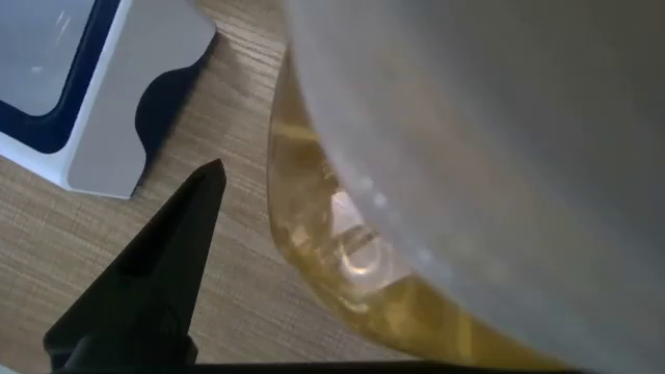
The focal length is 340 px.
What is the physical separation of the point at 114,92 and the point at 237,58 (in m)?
0.060

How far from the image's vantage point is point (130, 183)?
175 mm

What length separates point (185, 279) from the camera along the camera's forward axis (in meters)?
0.086

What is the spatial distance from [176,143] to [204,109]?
23 mm

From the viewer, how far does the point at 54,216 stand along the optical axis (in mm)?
176

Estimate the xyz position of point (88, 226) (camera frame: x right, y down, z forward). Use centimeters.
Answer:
(-12.6, 2.2, 17.4)

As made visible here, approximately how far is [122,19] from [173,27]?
2.5 centimetres

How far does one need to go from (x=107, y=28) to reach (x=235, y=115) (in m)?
0.063

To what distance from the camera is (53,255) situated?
0.572 feet

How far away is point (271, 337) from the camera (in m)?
0.166

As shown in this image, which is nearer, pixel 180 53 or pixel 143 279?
pixel 143 279

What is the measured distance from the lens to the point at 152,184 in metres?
0.176

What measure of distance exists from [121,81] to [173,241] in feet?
0.347

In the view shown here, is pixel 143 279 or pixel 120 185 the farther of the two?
pixel 120 185

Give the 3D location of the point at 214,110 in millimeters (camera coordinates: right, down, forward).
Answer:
(-61, -38, 176)

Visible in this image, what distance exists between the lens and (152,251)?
0.080 metres

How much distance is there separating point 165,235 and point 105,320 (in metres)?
0.023

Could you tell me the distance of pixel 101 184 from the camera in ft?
0.535

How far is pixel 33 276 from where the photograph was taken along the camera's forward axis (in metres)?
0.175

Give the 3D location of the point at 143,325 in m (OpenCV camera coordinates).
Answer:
(-0.038, 0.028, 0.067)

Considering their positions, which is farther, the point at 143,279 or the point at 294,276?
the point at 294,276
